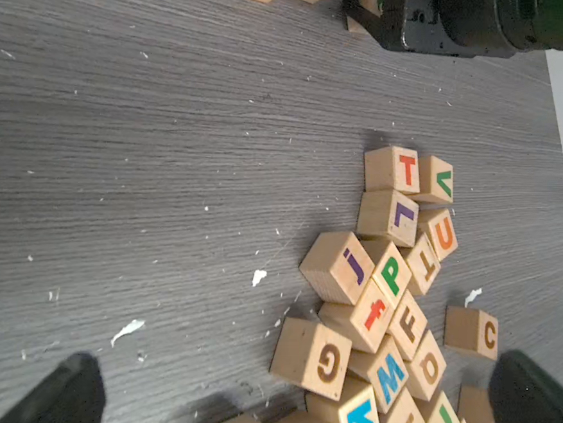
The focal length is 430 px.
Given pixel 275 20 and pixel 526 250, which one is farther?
pixel 526 250

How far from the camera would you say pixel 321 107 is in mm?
305

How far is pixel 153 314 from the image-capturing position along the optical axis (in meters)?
0.221

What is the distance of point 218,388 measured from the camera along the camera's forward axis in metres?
0.242

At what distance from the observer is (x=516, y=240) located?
1.583 feet

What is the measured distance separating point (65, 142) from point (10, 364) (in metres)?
0.087

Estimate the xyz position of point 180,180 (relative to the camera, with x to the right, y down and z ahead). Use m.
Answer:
(-0.054, -0.017, 0.233)

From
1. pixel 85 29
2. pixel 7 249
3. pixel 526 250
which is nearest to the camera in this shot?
pixel 7 249

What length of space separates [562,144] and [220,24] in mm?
635

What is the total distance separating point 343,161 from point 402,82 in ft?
0.364

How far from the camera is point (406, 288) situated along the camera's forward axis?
30.3 centimetres

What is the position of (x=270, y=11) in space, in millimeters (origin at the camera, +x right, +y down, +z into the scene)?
(-7, -129, 280)

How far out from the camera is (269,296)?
0.875ft

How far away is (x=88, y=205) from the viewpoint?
204 millimetres

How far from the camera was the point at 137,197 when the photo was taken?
0.218 meters

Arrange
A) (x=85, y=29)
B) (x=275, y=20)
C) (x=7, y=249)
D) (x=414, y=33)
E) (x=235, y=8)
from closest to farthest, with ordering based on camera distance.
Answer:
(x=7, y=249), (x=85, y=29), (x=414, y=33), (x=235, y=8), (x=275, y=20)

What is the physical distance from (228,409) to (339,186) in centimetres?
14.8

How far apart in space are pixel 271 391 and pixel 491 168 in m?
0.336

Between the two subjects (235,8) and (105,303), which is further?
(235,8)

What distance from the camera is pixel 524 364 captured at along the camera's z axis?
0.092 meters

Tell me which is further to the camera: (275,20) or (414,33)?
(275,20)

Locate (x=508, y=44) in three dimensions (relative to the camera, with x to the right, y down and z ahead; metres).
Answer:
(0.115, -0.080, 0.208)

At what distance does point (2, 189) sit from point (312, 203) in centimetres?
17.7
